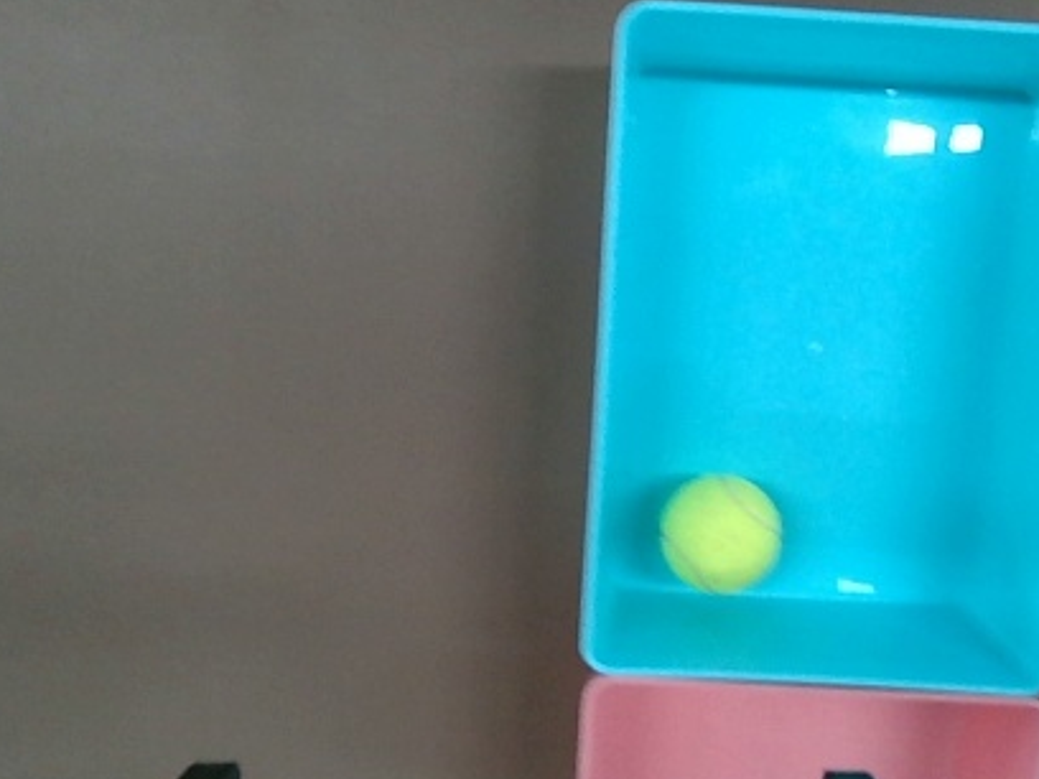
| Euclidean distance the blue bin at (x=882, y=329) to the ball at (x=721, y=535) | 15.5 cm |
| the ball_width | 6.8 cm |
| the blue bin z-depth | 56.5 cm |
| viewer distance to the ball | 52.5 cm |
